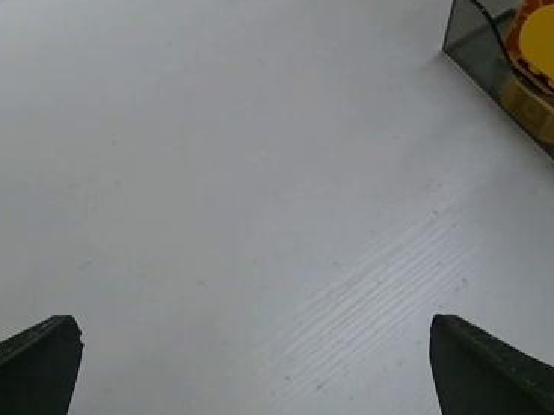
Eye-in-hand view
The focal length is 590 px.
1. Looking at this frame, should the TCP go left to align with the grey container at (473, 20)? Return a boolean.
false
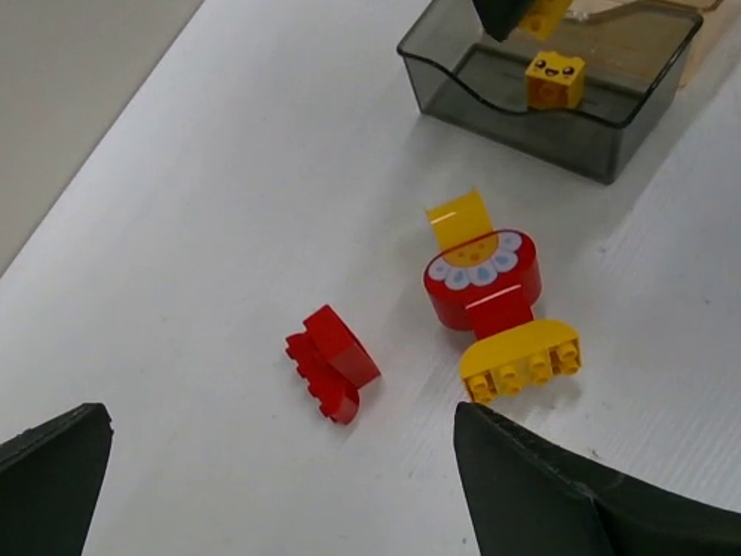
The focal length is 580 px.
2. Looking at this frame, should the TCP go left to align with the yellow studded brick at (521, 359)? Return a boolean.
false
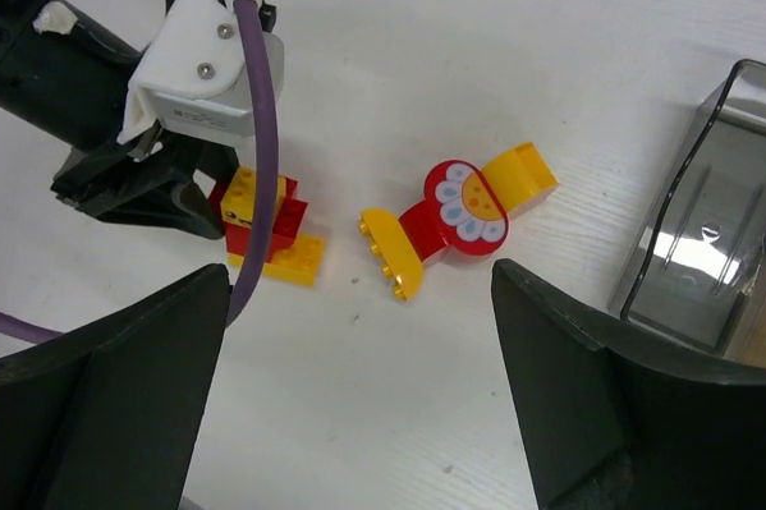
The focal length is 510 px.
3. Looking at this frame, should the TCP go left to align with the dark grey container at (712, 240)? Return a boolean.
false
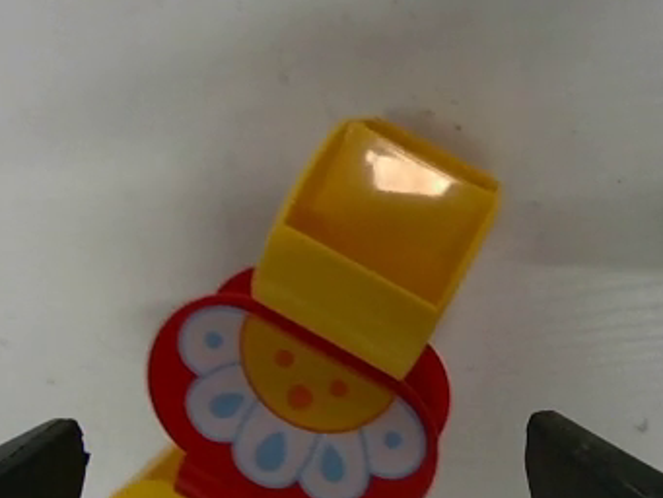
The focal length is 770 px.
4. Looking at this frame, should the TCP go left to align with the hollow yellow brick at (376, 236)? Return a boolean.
false
